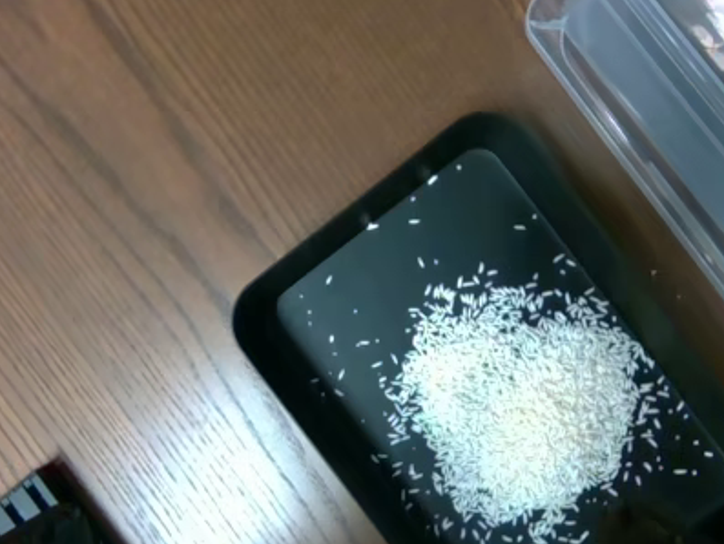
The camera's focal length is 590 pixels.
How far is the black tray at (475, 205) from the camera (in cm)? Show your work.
True span ~ 20.5 cm
Edges: (373, 519), (656, 304)
Span in pixels = sqrt((656 - 373)**2 + (519 - 304)**2) = 355 px
Depth = focal length * true span / span in pixels = 590 * 20.5 / 355 = 34.1 cm
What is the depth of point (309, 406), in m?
0.360
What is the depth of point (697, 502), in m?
0.338
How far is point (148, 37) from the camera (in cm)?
36.2
